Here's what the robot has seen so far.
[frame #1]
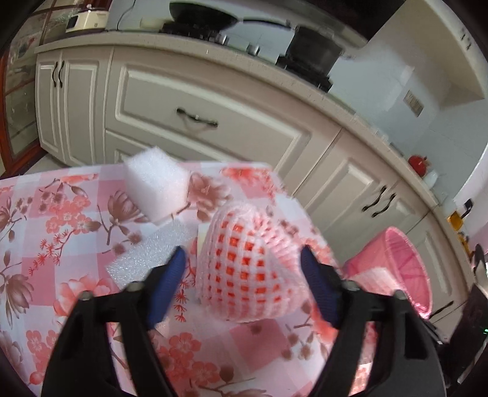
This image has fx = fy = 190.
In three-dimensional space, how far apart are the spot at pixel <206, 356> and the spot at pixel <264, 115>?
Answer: Roughly 49.9 centimetres
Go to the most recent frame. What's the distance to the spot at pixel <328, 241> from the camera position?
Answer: Roughly 72.1 centimetres
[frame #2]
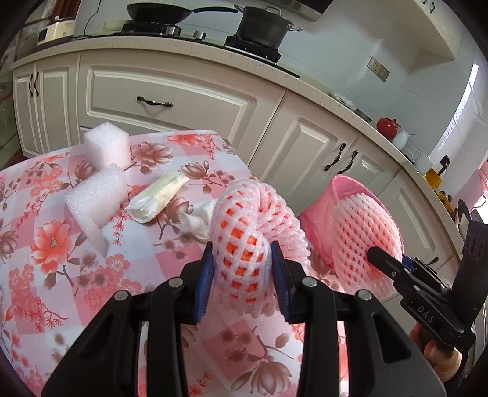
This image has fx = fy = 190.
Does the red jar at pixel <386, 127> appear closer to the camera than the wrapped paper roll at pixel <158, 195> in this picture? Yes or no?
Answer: No
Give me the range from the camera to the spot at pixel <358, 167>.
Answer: Roughly 62.4 centimetres
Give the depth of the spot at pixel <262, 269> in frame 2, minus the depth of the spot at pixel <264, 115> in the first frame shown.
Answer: -35.7 centimetres
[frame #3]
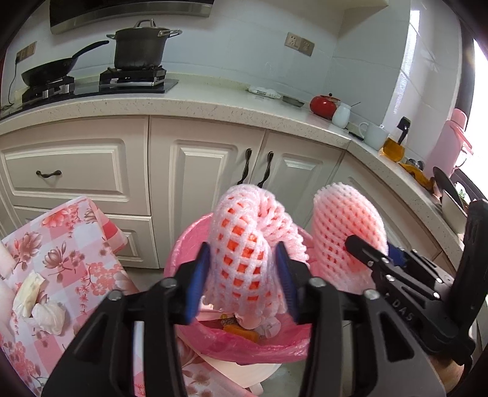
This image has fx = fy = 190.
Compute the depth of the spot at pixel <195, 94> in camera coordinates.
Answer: Roughly 42.1 centimetres
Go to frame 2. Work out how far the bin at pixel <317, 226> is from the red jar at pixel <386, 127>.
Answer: Roughly 92.4 centimetres
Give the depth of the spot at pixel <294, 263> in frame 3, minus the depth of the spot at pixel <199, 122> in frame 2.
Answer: -44.6 centimetres
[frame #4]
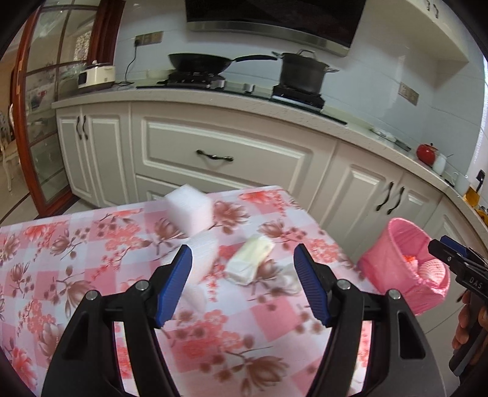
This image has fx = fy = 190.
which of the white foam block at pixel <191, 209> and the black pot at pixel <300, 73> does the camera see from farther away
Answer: The black pot
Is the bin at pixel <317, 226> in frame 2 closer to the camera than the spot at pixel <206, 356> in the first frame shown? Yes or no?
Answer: No
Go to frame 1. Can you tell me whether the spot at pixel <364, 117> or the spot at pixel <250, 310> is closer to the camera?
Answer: The spot at pixel <250, 310>
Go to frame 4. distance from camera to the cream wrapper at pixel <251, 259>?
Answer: Roughly 25.7 centimetres
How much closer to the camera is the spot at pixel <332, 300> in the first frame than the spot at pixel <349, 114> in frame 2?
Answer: 39.1 centimetres
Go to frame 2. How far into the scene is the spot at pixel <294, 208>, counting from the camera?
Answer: Roughly 79.5 centimetres
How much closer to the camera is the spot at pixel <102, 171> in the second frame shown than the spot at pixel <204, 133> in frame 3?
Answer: 24.8 centimetres
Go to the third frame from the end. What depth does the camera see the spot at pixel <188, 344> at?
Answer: Roughly 14.1 centimetres
